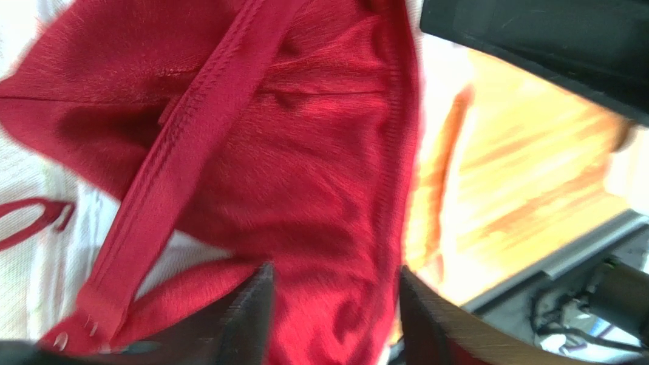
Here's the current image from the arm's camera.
* **the strap at (221, 90) horizontal side vs hand:** left
* **end effector advance needed to reach the strap at (221, 90):** 6 centimeters
